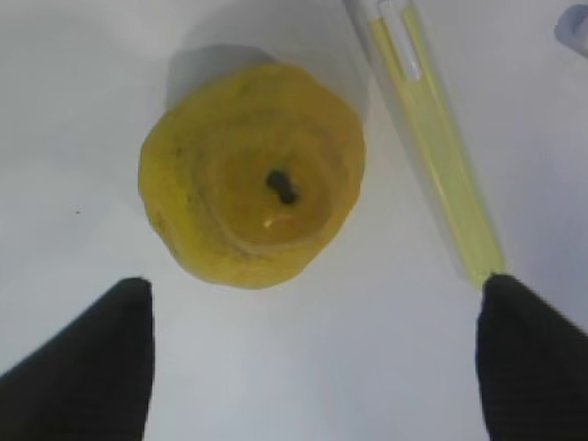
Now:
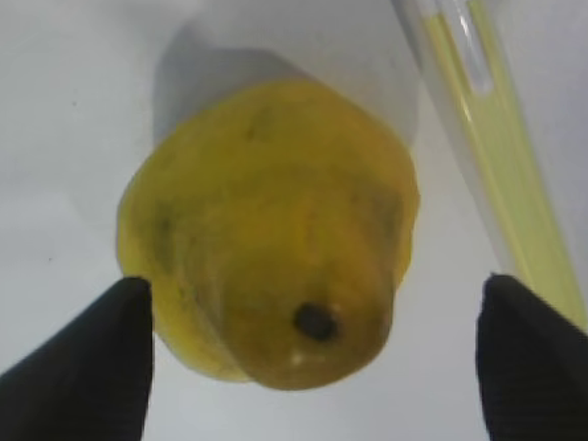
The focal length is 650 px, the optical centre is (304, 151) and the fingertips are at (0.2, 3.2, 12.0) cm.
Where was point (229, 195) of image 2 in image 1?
[225, 126]
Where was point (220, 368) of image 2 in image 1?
[215, 257]
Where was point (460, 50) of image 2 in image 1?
[396, 45]
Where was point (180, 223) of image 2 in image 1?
[189, 148]
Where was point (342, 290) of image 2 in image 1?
[300, 171]
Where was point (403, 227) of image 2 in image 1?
[350, 164]
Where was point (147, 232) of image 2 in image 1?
[165, 158]
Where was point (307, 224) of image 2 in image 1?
[280, 139]
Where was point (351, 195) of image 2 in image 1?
[313, 129]
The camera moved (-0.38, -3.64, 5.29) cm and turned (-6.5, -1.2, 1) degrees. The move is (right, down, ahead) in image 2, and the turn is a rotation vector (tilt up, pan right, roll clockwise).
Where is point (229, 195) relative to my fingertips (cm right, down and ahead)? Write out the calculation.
In image 1: (225, 126)
Lens distortion: small
Without the rotation = (225, 126) rotated by (6.5, 1.2, -1) degrees = (237, 53)
Disparity in y = 53 - 195 = -142 px
Pixels from centre = 53 - 151 = -98 px
Depth = (focal length * move down - pixels from centre * move ahead) / disparity = (650 * (-3.64) - (-98) * 5.29) / (-142) = (-2366 - (-518.42)) / (-142) = -1847.58 / (-142) = 13.0 cm
Right of the camera = (x - centre x) * depth / focal length = (229 - 304) * 13.0 / 650 = -1.5 cm
Down from the camera = (y - centre y) * depth / focal length = (195 - 151) * 13.0 / 650 = 0.9 cm
Offset = (right, down, depth) - fingertips = (-1.5, 0.9, 13.0) - (0.2, 3.2, 12.0) = (-1.7, -2.3, 1.0) cm
Would the fingertips close on that exact spot? no
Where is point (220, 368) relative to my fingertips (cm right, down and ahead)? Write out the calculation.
In image 1: (215, 257)
Lens distortion: small
Without the rotation = (215, 257) rotated by (6.5, 1.2, -1) degrees = (231, 184)
Disparity in y = 184 - 368 = -184 px
Pixels from centre = 184 - 151 = 33 px
Depth = (focal length * move down - pixels from centre * move ahead) / disparity = (650 * (-3.64) - 33 * 5.29) / (-184) = (-2366 - 174.57) / (-184) = -2540.57 / (-184) = 13.8 cm
Right of the camera = (x - centre x) * depth / focal length = (220 - 304) * 13.8 / 650 = -1.8 cm
Down from the camera = (y - centre y) * depth / focal length = (368 - 151) * 13.8 / 650 = 4.6 cm
Offset = (right, down, depth) - fingertips = (-1.8, 4.6, 13.8) - (0.2, 3.2, 12.0) = (-2.0, 1.4, 1.8) cm
Would the fingertips close on that exact spot? no
